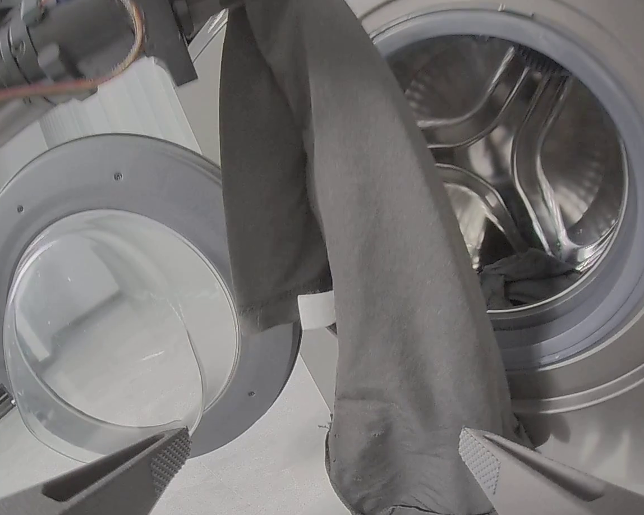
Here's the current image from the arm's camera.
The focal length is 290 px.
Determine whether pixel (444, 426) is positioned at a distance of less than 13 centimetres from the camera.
no

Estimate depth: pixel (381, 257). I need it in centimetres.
15.2 centimetres

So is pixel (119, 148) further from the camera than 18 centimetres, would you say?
yes

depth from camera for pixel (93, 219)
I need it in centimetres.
26.4 centimetres

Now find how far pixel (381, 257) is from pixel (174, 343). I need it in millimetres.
286 millimetres

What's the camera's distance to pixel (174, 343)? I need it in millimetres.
319 millimetres

